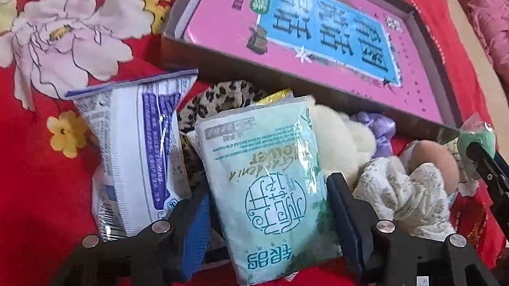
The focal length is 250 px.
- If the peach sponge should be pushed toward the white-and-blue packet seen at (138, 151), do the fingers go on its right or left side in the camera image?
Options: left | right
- right
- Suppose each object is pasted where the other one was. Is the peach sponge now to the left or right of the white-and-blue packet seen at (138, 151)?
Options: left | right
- left
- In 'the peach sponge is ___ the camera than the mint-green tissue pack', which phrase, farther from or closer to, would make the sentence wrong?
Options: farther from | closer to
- closer to
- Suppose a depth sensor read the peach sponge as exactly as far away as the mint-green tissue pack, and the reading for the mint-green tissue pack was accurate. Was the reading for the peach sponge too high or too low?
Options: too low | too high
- too low
